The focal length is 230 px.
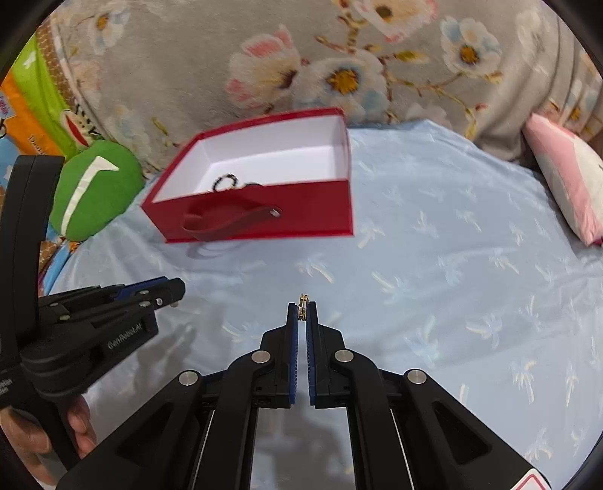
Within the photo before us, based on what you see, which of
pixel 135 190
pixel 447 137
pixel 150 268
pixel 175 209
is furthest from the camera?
pixel 135 190

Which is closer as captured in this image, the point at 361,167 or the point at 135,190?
the point at 361,167

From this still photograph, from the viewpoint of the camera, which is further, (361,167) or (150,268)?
(361,167)

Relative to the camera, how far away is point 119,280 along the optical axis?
1.065 feet

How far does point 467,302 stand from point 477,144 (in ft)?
1.476

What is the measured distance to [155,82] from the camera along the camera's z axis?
1.197ft

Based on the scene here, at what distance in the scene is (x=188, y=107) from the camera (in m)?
0.445

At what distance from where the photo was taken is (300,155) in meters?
0.455

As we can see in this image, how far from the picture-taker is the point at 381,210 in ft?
1.131

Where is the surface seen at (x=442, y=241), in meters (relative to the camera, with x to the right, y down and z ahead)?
(0.190, -0.016, 0.280)

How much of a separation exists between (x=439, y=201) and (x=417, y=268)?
6.49 inches

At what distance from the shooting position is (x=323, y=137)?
1.449 feet

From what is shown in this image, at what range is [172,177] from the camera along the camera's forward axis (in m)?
0.383

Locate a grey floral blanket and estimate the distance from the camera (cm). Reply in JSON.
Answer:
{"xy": [339, 57], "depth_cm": 34.9}

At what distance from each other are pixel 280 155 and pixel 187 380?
0.479 meters

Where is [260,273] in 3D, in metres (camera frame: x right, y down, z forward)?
(-0.054, 0.025, 0.292)

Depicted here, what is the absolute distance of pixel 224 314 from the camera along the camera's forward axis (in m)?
0.254

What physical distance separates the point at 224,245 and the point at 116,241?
0.328m
